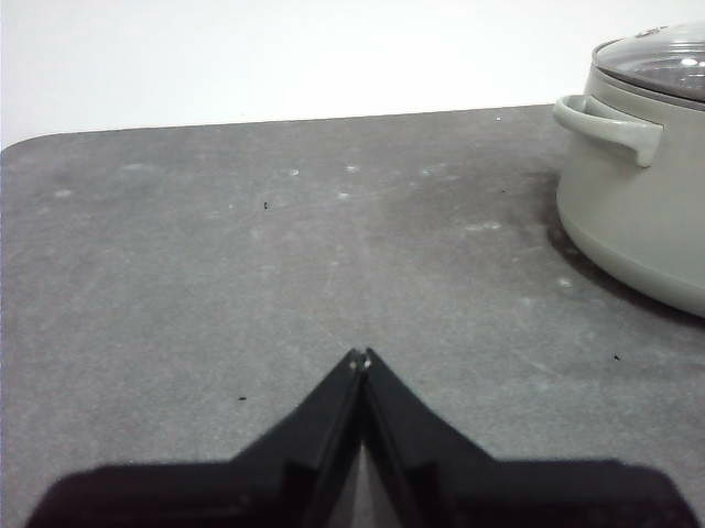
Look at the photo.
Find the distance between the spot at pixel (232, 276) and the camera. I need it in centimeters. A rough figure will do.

38 centimetres

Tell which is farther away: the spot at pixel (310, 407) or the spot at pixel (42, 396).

the spot at pixel (42, 396)

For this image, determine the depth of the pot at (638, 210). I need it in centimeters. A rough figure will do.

30 centimetres

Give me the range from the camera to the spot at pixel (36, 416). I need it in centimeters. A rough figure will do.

27 centimetres

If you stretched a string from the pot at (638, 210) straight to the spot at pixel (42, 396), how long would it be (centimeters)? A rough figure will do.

36 centimetres

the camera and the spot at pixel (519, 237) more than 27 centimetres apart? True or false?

true

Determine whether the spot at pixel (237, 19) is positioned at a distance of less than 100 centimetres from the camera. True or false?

true

